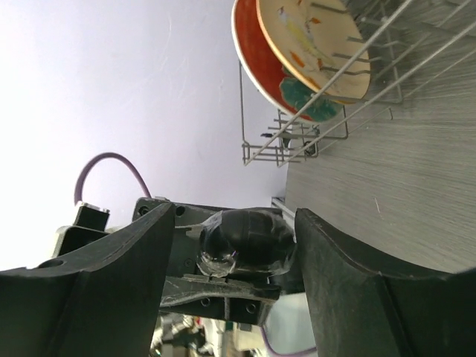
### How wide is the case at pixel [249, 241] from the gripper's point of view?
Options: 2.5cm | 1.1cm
2.5cm

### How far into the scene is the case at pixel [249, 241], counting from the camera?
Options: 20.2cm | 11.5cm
11.5cm

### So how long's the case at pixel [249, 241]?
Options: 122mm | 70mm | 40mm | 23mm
40mm

